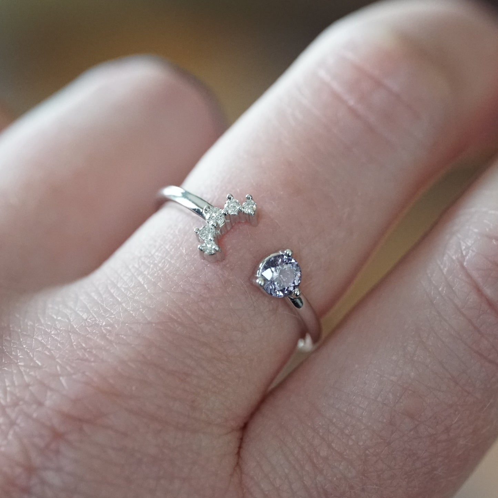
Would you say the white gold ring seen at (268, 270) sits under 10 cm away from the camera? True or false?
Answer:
true
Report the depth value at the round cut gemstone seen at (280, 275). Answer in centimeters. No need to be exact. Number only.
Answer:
7
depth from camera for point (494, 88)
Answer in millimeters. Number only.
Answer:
83
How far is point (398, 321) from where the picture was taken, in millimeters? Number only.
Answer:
71
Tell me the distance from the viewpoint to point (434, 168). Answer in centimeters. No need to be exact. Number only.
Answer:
8
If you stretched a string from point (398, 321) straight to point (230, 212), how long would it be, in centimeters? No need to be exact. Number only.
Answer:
2
